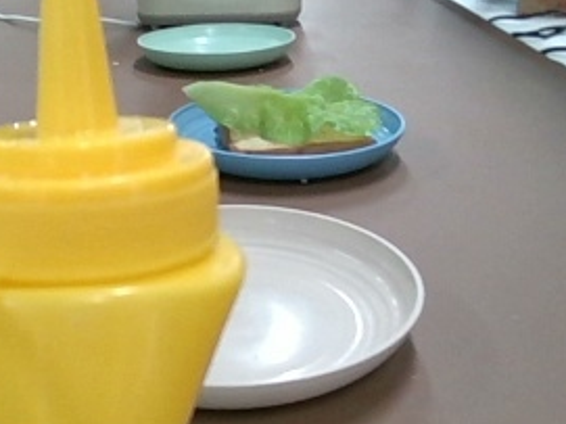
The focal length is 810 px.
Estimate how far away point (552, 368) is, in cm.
38.4
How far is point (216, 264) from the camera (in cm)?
10.8
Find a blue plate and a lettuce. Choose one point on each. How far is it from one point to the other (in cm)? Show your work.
Blue plate: pixel (193, 122), depth ~ 70.3 cm
Lettuce: pixel (318, 111), depth ~ 64.4 cm
Gap in the image plane ~ 9.9 cm
Depth gap = 70.3 - 64.4 = 5.9 cm
Total distance = sqrt(gap in the image plane**2 + depth gap**2) = sqrt(9.9**2 + 5.9**2) = 11.5 cm
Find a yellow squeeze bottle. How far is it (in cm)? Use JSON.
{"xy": [80, 203], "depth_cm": 9.8}
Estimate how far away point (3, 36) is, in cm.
123.4
